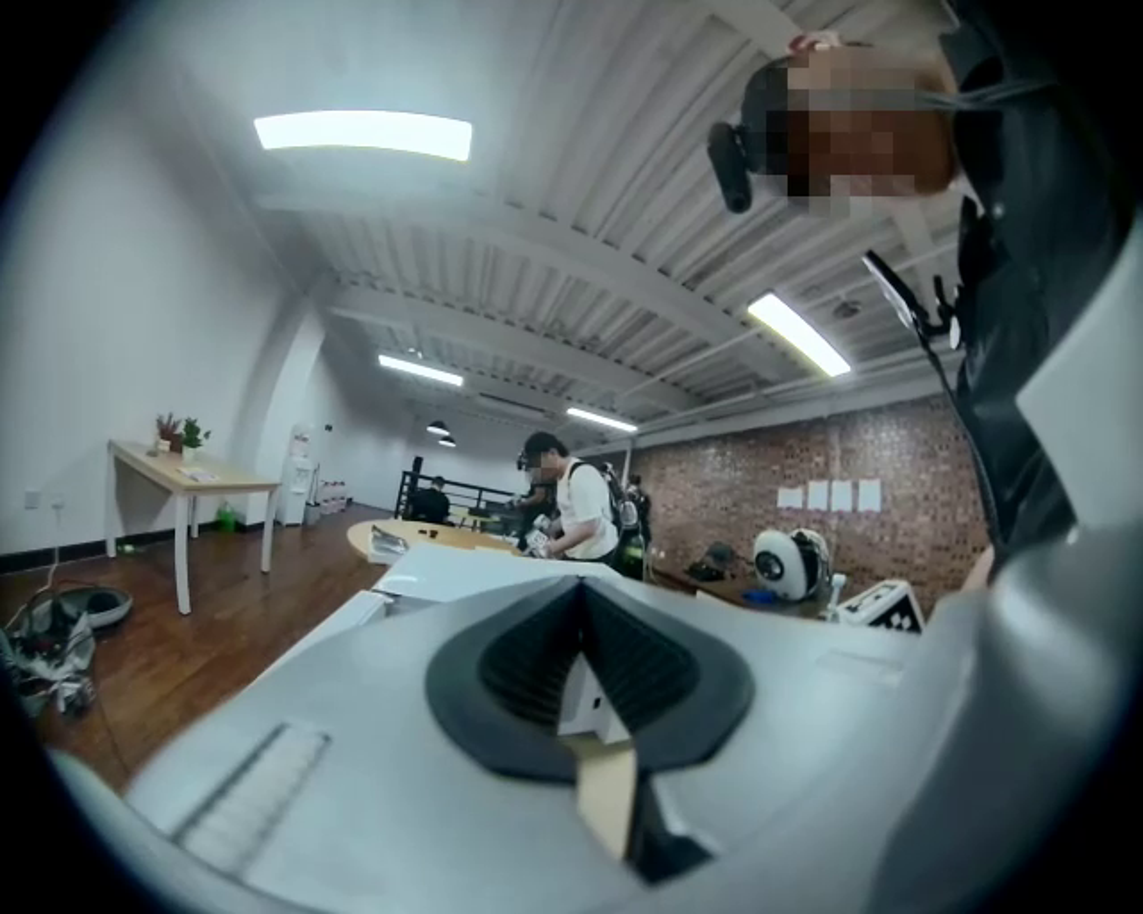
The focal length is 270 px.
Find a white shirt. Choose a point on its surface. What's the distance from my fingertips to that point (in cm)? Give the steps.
Where the fingertips would meet: pixel (591, 568), depth ≈ 11.0 cm
White shirt: pixel (584, 500), depth ≈ 130.4 cm
Ahead = object depth - fingertip depth = 130.4 - 11.0 = 119.4 cm
Right of the fingertips ≈ 5.1 cm
Down from the fingertips ≈ 22.4 cm
Straight-line distance = √(ahead² + right² + down²) = √(119.4² + 5.1² + 22.4²) = 121.6 cm
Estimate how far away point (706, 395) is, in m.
3.82
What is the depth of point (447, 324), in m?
2.68
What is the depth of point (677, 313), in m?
1.88
